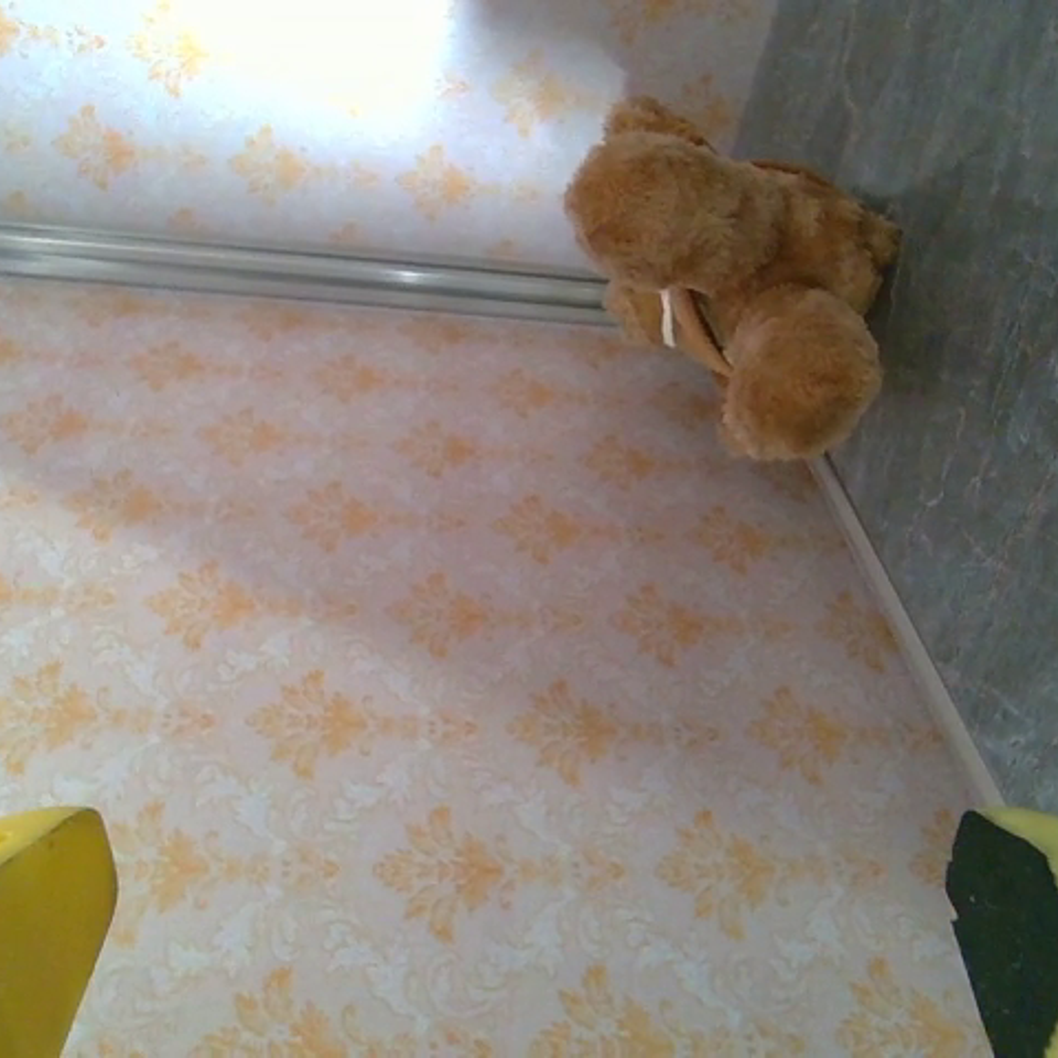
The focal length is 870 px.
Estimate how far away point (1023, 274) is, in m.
0.34
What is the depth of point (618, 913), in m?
0.37
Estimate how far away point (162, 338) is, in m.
0.62
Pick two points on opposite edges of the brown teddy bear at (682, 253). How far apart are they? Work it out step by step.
Real size: about 15.3 cm
Endpoints: (571, 184), (879, 377)
Size in pixels = sqrt((879 - 571)^2 + (377 - 184)^2) = 363 px
